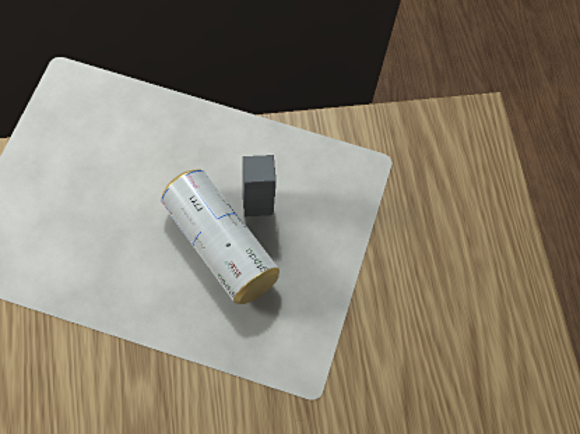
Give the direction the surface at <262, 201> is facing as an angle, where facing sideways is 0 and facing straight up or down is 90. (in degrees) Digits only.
0

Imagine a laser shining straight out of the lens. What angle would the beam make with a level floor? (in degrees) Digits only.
64

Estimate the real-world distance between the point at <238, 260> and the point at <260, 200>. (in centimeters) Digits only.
7.5

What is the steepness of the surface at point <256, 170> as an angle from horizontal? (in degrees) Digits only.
0

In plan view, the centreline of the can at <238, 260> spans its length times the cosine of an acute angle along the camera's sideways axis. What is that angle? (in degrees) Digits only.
54

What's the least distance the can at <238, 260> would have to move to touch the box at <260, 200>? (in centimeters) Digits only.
1.2

